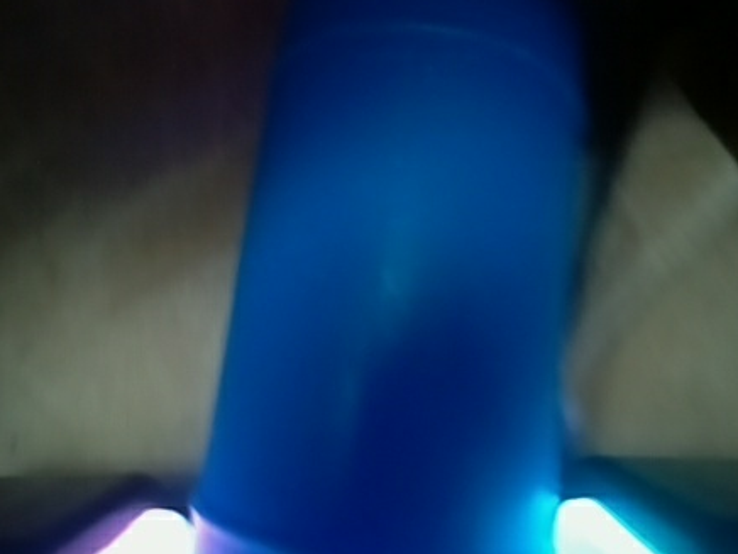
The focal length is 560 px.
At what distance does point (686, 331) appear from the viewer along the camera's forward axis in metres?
0.081

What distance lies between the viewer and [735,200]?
0.080 m

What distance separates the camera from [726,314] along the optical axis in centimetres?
8.1

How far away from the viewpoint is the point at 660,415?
0.265ft

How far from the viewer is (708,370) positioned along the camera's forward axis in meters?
0.081

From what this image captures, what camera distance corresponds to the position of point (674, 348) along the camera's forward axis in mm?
81
